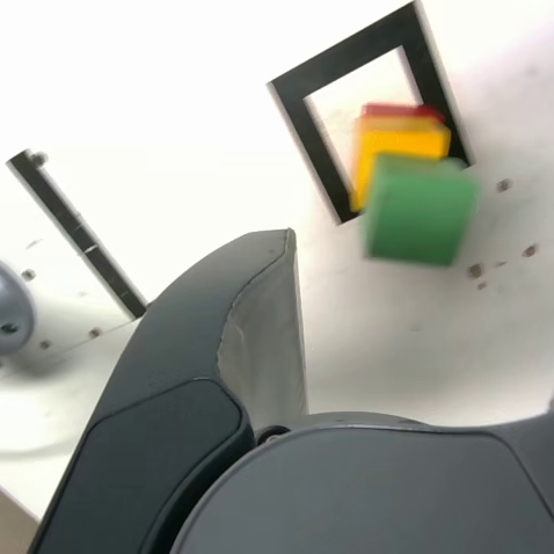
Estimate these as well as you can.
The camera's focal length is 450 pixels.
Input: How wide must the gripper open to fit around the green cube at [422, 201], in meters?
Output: 0.041 meters
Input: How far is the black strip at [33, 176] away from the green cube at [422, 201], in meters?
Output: 0.279 meters
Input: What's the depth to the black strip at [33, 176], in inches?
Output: 12.7 inches
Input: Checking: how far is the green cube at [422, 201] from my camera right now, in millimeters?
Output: 185 millimeters
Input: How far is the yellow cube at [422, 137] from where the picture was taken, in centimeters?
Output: 21.5 centimeters
